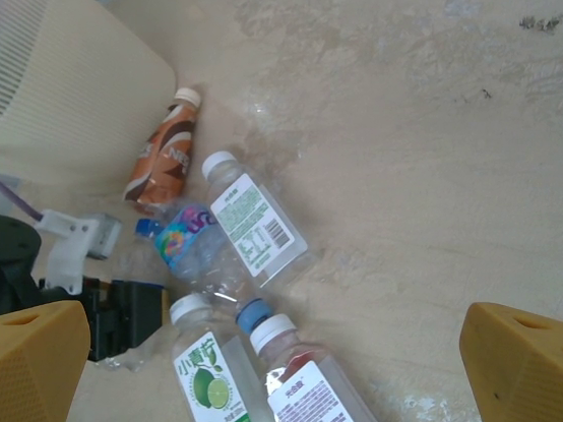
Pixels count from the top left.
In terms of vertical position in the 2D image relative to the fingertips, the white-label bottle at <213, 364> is further down.
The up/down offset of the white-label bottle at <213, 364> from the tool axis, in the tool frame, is 23.5 centimeters down.
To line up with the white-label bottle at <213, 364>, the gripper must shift left.
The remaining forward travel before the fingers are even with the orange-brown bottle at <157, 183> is 32.9 centimeters.
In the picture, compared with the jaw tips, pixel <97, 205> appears higher.
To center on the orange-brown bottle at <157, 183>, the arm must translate left.
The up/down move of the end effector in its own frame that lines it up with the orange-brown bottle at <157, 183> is 13.8 centimeters down.
